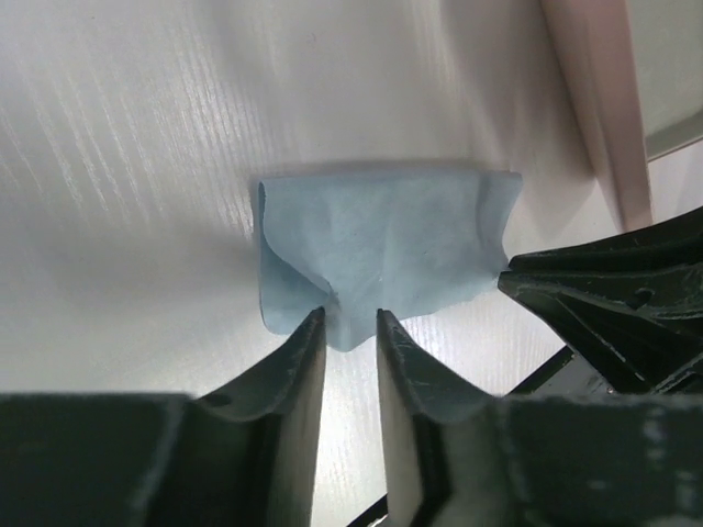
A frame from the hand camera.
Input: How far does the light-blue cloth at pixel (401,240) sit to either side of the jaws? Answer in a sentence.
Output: Centering the tool tip on the light-blue cloth at pixel (401,240) calls for a sideways translation of 1.0 in to the right.
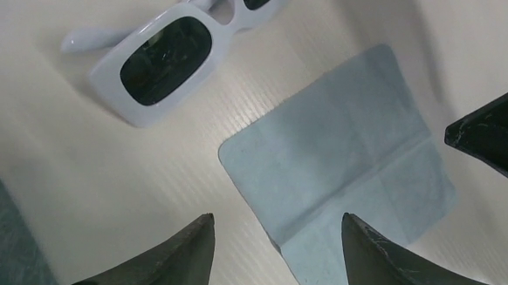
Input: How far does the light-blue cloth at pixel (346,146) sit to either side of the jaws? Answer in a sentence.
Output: Centering the tool tip on the light-blue cloth at pixel (346,146) calls for a sideways translation of 1.7 in to the right.
